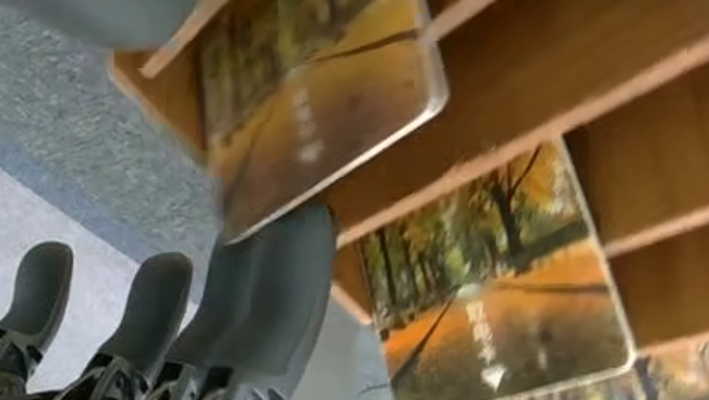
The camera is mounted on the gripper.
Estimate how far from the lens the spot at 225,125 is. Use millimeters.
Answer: 138 mm
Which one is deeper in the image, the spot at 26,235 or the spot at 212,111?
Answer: the spot at 26,235
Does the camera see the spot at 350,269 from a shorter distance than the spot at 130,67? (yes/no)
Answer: no
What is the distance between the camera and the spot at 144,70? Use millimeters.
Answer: 137 mm
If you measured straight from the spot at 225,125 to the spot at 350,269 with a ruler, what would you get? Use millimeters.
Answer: 44 mm
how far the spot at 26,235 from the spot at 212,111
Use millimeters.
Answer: 1787 mm
